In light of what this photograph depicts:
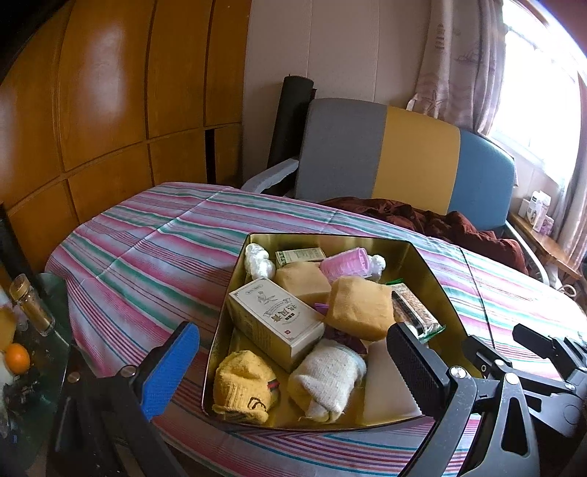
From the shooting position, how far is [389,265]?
37.3 centimetres

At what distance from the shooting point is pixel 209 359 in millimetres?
170

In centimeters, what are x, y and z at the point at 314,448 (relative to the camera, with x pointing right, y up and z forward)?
(2.1, -17.6, 15.0)

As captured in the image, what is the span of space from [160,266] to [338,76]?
1.291 metres

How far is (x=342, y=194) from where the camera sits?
102.1cm

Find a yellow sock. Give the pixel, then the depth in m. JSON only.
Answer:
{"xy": [244, 383], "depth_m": 0.154}

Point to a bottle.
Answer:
(31,310)

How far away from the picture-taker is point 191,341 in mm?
96

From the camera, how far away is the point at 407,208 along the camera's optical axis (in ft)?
2.263

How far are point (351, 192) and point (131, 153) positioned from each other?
968 mm

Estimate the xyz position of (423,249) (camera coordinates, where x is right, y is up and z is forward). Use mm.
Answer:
(288, 16, 437)

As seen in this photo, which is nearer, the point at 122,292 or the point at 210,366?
the point at 210,366

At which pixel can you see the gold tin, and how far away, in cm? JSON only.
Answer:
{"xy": [422, 276], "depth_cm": 30.5}

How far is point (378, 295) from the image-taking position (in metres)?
0.227

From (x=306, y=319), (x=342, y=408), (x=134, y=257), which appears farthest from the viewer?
(x=134, y=257)

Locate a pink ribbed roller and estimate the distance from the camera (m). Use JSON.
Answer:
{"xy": [345, 260], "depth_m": 0.294}

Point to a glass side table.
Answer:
(44, 352)

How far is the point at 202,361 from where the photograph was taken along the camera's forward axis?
0.720 ft

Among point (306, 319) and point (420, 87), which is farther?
point (420, 87)

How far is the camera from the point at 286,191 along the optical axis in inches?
44.54

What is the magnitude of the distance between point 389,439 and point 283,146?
4.004ft

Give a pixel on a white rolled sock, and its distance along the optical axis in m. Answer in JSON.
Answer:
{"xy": [328, 379], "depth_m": 0.166}

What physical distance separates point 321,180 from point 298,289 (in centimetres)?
86.8
